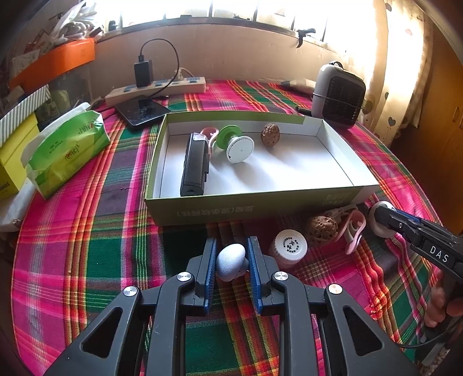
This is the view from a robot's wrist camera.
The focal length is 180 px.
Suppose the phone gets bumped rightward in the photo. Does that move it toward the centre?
yes
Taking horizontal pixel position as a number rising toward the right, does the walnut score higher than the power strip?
yes
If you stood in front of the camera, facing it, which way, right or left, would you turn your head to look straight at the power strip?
right
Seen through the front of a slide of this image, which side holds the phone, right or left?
left
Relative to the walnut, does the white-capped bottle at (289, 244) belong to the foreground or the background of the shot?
the foreground
